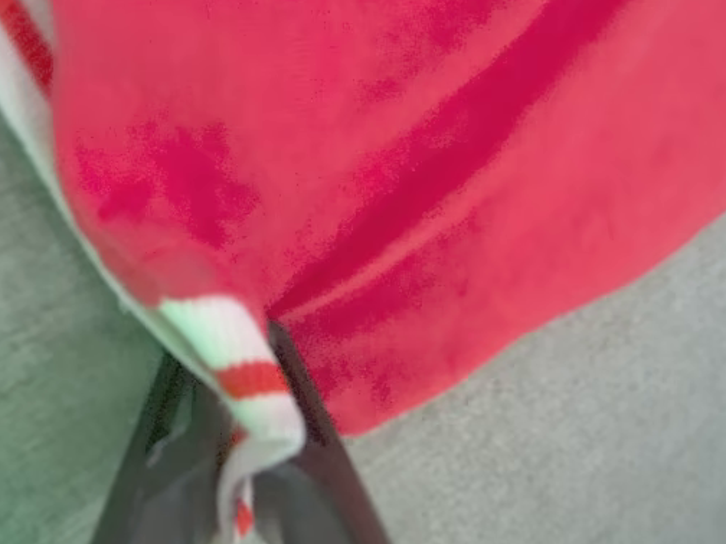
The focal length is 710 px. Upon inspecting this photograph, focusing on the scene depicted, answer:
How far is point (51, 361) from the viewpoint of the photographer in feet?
0.278

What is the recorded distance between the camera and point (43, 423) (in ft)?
0.280

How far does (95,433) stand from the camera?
0.090 m

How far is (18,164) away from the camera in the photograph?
3.12 inches

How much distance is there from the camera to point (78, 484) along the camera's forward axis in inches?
3.53
